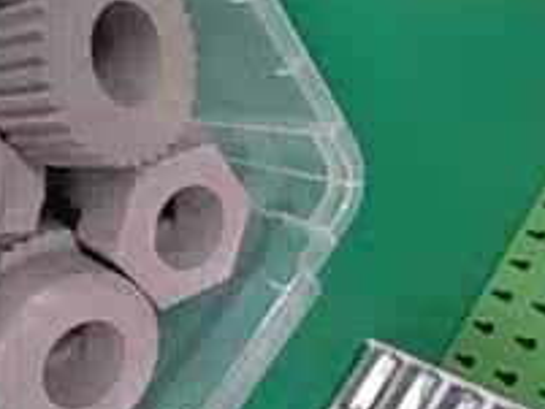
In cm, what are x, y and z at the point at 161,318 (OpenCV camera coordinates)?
(-7.3, 7.5, 37.9)

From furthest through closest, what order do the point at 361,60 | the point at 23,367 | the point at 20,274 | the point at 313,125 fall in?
the point at 361,60 → the point at 313,125 → the point at 20,274 → the point at 23,367

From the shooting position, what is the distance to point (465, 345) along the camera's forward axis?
78.1 cm

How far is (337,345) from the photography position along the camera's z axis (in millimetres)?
632

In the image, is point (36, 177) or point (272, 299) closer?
point (36, 177)

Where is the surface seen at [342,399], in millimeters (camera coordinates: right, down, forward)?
(69, 201, 626)

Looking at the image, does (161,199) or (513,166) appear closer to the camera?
(161,199)

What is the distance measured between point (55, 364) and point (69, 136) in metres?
0.167

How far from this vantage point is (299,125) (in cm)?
35.4

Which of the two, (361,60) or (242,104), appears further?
(361,60)

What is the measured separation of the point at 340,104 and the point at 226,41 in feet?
0.839

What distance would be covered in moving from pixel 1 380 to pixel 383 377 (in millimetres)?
438

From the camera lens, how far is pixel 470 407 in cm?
57.2

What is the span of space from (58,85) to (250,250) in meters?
0.186

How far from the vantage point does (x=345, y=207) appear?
0.364 metres

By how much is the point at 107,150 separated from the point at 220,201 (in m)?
0.098

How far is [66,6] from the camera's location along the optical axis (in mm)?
230

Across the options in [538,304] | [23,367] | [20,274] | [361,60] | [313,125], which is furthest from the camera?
[538,304]

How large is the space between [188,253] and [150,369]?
72 millimetres

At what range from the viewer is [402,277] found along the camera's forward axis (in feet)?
2.262

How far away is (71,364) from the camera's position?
336mm

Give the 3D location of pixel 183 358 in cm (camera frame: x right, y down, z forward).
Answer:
(-5.4, 9.3, 34.9)

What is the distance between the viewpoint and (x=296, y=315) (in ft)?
1.185
